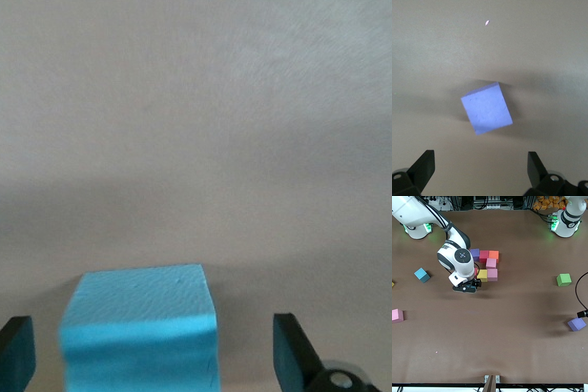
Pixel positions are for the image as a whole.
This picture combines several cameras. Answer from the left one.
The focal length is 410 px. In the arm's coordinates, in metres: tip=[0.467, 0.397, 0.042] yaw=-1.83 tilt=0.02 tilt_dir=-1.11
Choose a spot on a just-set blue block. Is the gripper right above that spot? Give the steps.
Just-set blue block: pixel (140, 344)
Spot straight below the gripper: (155, 319)
Error right in the picture ≈ -0.005 m
Error up in the picture ≈ -0.003 m
Picture right, in the arm's axes = (cos(yaw), sin(yaw)) = (cos(-1.83), sin(-1.83)) = (-0.256, -0.967)
Picture up, in the arm's axes = (-sin(yaw), cos(yaw)) = (0.967, -0.256)
Move = error right × picture right + error up × picture up = -0.005 × (-0.256, -0.967) + (-0.003) × (0.967, -0.256) = (-0.002, 0.006) m
New position = tip + move = (0.467, 0.397) + (-0.002, 0.006) = (0.465, 0.403) m
Distance to move = √((-0.002)² + 0.006²) = 0.006 m
Lined up (within 0.02 m)? 0.006 < 0.02, so yes
